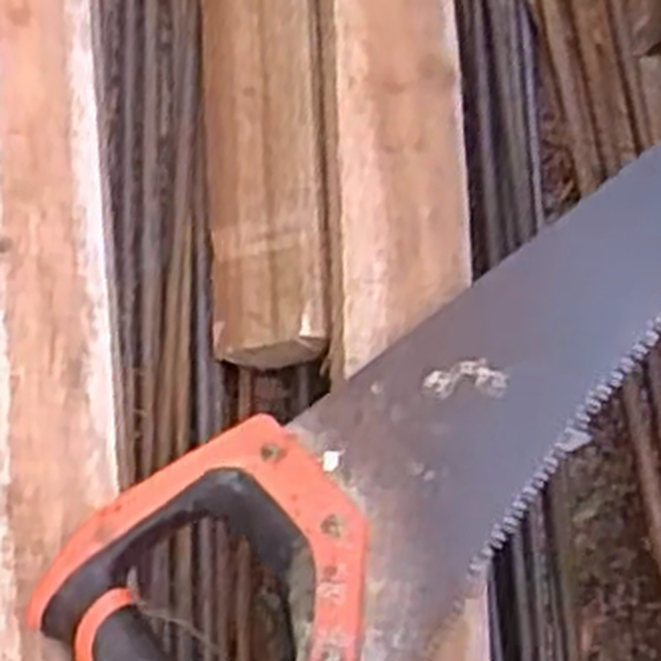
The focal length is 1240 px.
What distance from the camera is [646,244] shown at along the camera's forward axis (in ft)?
1.654

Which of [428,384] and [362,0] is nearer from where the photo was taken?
[428,384]

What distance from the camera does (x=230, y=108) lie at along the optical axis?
0.594 meters

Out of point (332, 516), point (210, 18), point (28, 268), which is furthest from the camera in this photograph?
point (210, 18)

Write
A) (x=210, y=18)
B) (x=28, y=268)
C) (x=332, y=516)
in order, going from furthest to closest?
1. (x=210, y=18)
2. (x=28, y=268)
3. (x=332, y=516)

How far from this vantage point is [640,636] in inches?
23.22

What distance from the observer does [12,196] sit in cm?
55.3

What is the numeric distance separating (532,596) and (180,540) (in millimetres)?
159

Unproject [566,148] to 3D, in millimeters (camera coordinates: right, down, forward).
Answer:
(123, -94, 654)

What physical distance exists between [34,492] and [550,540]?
0.758ft

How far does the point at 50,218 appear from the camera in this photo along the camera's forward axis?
56.1 centimetres

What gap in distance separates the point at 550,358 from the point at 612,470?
14.4 centimetres

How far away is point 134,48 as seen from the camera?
686 millimetres

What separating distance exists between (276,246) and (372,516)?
139mm

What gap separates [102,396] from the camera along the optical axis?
53.5 centimetres

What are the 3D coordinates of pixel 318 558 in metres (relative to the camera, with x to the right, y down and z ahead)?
(-0.005, 0.087, 0.468)

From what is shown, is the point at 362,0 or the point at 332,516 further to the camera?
the point at 362,0

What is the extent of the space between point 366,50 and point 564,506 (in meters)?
0.228

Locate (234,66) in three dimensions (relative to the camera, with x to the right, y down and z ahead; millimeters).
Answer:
(-45, -123, 599)

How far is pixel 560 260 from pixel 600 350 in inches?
1.69

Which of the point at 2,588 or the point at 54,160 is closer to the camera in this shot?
the point at 2,588

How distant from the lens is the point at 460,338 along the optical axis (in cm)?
50.6

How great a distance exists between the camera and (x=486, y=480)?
0.480 meters
